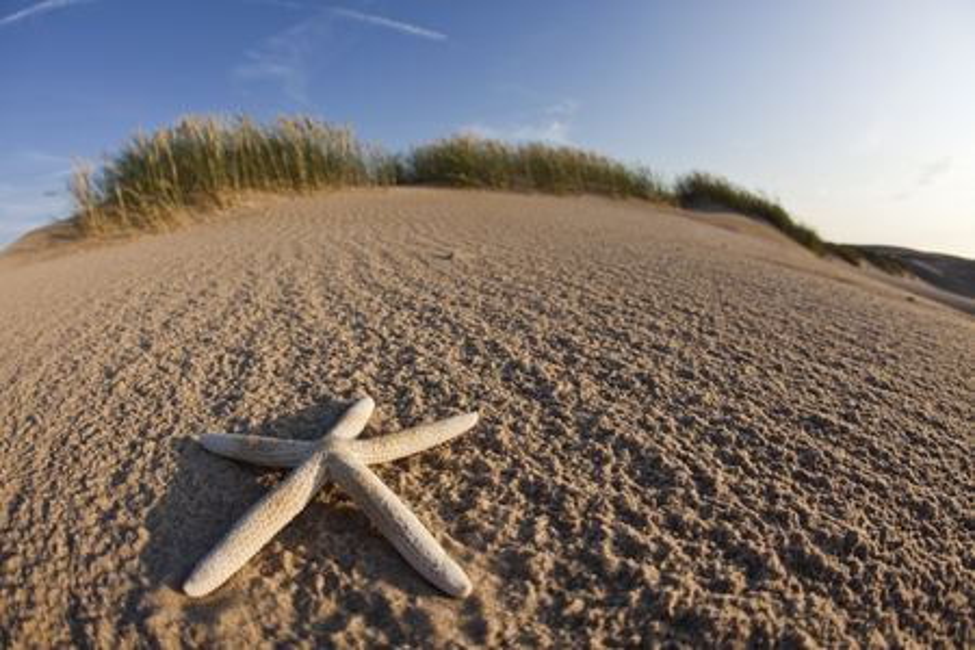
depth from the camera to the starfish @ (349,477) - 11.3 inches
